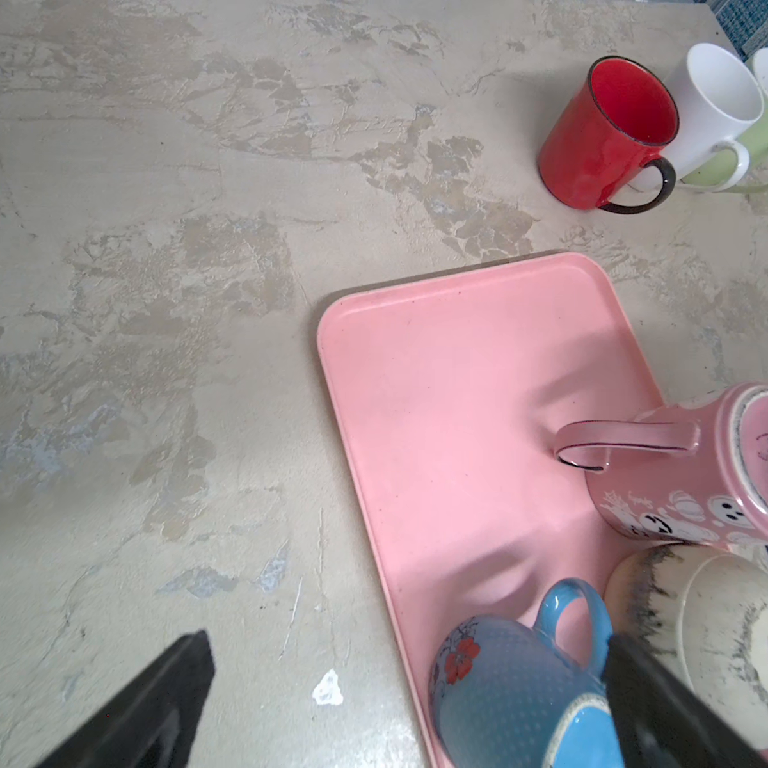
If the wrist camera were rolled a half turn about its viewing axis before the shot, which side of the red mug at (596, 145) would the pink mug at (720, 470) appear on, left or right?

left

From the camera's view, the pink mug at (720, 470) is not on which side of the red mug at (596, 145): right or left?

left

Which way should the camera pan to bring the handle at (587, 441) to the centre of the view, right or left?

right

If the handle were moved to the opposite side of the gripper, would it then be to the left of the gripper from the camera's view?

yes

